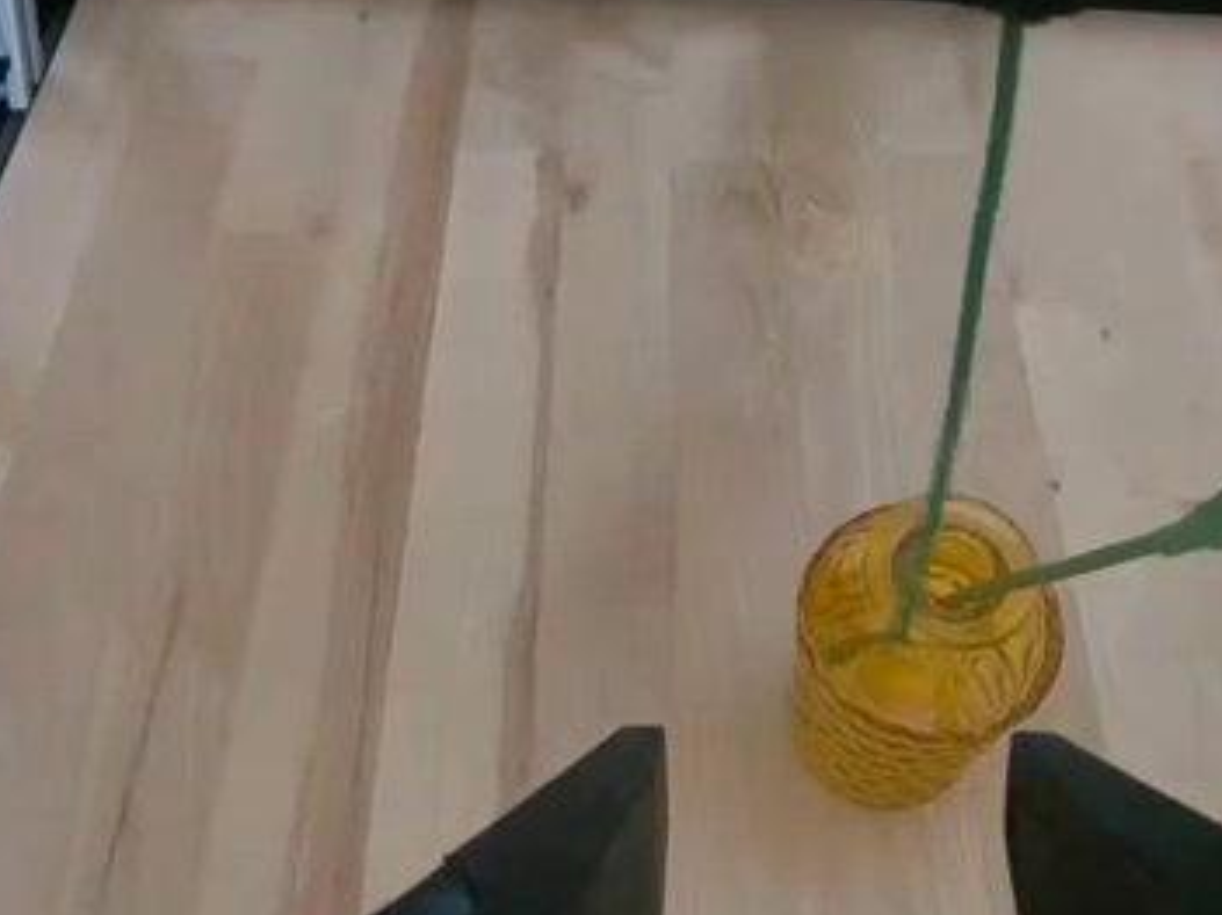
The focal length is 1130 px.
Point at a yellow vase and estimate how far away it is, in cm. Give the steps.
Position in the image: (910, 704)
Edges: (799, 652), (1060, 652)
Apparent size = 1060 - 799 = 261 px
Actual size ≈ 6.9 cm
Distance from the camera = focal length × actual size / apparent size = 1130 × 6.9 / 261 = 29.9 cm
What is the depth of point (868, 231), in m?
0.485
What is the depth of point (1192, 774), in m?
0.369
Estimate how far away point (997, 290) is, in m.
0.473
